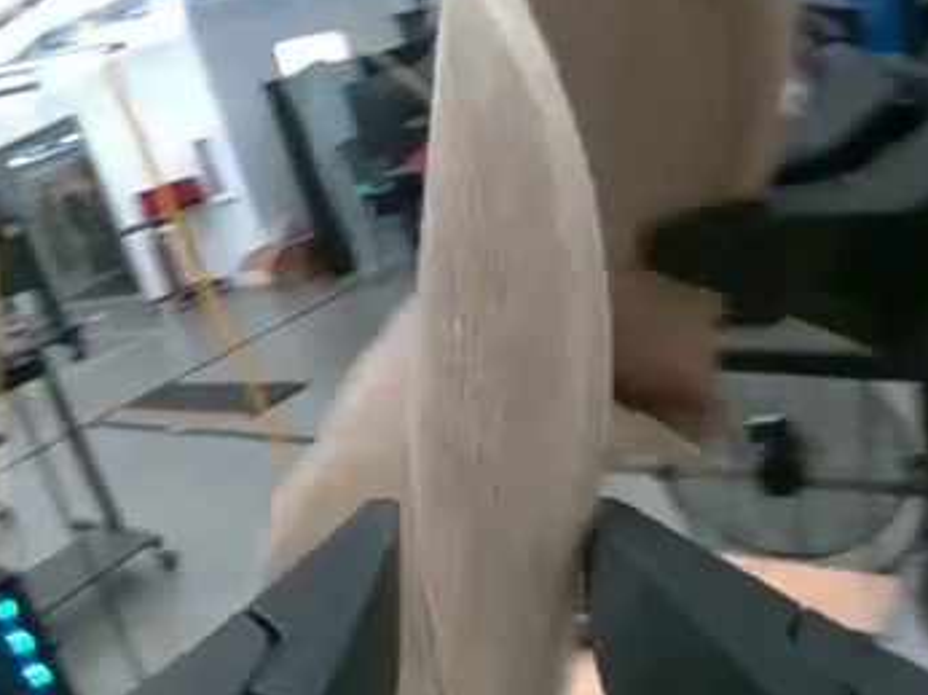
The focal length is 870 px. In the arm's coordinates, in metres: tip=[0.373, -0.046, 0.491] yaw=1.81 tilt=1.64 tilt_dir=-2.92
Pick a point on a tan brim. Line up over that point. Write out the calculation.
Tan brim: at (508, 395)
Going straight down, the gripper lands at: (486, 527)
Error right in the picture ≈ 0.006 m
Error up in the picture ≈ 0.000 m
Picture right, in the arm's axes = (cos(yaw), sin(yaw)) = (cos(1.81), sin(1.81)) = (-0.237, 0.972)
Picture up, in the arm's axes = (-sin(yaw), cos(yaw)) = (-0.972, -0.237)
Move = error right · picture right + error up · picture up = 0.006 · (-0.237, 0.972) + 0.000 · (-0.972, -0.237) = (-0.001, 0.006) m
Goal = tip + move = (0.373, -0.046) + (-0.001, 0.006) = (0.372, -0.040) m
Distance to move = √((-0.001)² + 0.006²) = 0.006 m
Already lined up (within 0.02 m)? 0.006 < 0.02, so yes
